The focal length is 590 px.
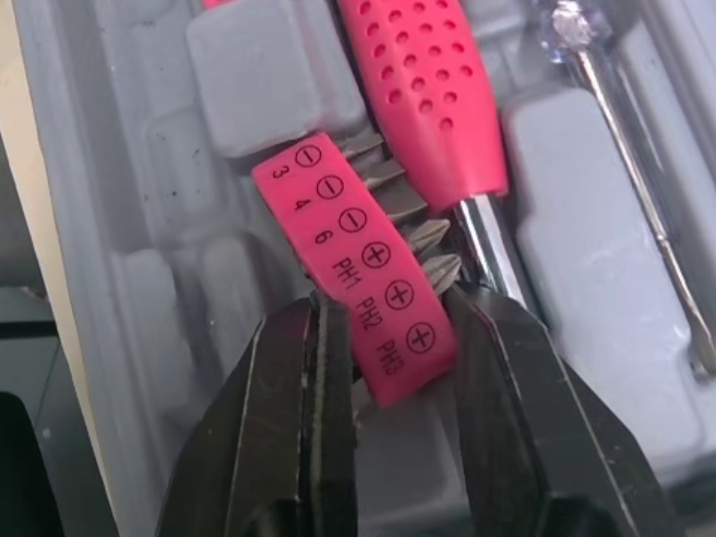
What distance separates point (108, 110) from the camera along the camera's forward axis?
11.8 centimetres

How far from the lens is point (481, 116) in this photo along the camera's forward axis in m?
0.10

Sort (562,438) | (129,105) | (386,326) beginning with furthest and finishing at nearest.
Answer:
(129,105) → (386,326) → (562,438)

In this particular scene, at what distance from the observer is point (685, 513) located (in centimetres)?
9.3

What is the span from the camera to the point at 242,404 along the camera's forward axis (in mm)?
67

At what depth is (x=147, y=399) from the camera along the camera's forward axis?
0.10m

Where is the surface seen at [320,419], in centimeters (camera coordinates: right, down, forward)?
(-0.4, 1.7, 6.7)

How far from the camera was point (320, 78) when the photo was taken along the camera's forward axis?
4.27 inches

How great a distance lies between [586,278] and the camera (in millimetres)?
98

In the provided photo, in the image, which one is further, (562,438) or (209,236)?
(209,236)

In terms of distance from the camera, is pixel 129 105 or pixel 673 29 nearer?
pixel 673 29

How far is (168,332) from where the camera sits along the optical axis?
106 millimetres

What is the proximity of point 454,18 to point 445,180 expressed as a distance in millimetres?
30

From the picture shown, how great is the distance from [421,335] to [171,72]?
0.07 m

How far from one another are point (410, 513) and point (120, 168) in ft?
0.27

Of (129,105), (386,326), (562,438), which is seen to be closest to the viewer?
(562,438)

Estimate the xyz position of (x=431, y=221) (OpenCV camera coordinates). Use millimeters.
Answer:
(13, -8, 105)

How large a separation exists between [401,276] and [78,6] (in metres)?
0.09

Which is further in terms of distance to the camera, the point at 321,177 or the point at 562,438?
the point at 321,177

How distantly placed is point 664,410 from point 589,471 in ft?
0.14

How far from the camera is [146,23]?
12.3 centimetres

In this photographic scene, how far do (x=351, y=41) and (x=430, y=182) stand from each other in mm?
32

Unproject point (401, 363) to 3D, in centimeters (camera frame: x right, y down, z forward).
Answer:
(0.7, 1.5, 9.5)
